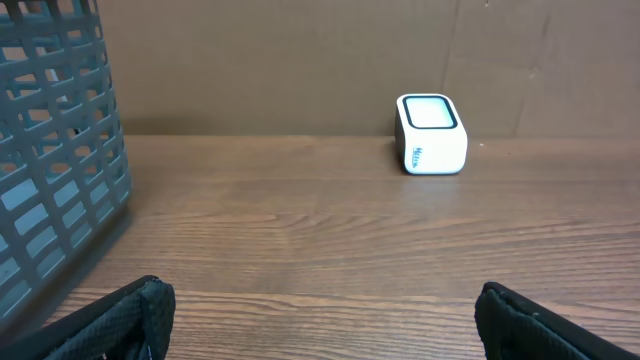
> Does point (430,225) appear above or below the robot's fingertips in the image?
Above
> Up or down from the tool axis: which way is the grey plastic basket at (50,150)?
Down
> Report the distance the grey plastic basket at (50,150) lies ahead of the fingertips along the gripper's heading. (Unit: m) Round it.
0.18 metres
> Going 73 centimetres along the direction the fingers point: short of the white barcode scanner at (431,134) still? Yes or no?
No
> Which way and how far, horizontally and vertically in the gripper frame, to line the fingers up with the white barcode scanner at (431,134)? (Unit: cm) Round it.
Right: 16 centimetres, then down: 7 centimetres
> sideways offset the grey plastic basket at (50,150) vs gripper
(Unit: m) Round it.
Left: 0.23 metres
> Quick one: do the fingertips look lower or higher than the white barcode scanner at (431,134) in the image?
Lower
